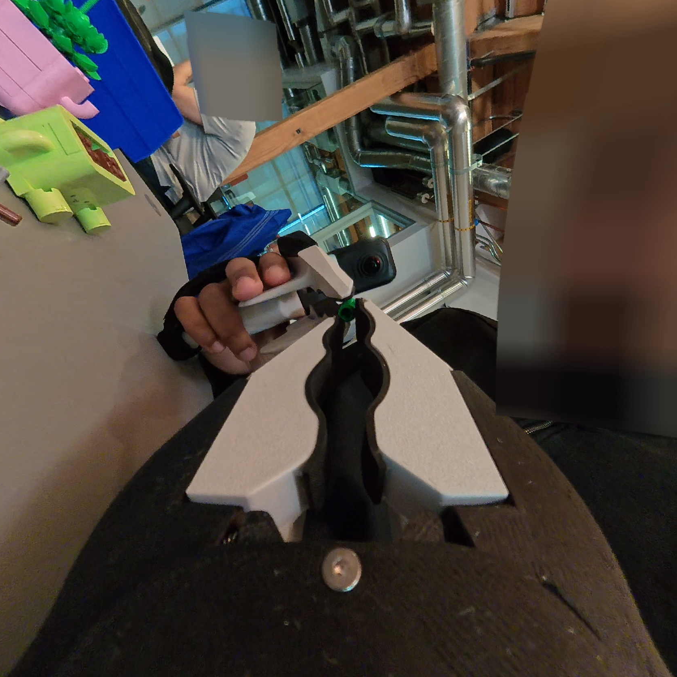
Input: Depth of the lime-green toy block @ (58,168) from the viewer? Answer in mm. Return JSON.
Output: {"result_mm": 180}
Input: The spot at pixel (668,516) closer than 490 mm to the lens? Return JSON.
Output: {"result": true}
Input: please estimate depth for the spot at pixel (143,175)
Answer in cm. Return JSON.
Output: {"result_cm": 160.8}
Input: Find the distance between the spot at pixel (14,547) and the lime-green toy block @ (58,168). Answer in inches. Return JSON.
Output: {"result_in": 7.3}
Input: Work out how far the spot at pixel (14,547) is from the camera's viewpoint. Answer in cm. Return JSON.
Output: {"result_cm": 8.4}
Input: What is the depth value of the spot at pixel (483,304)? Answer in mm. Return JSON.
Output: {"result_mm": 3182}
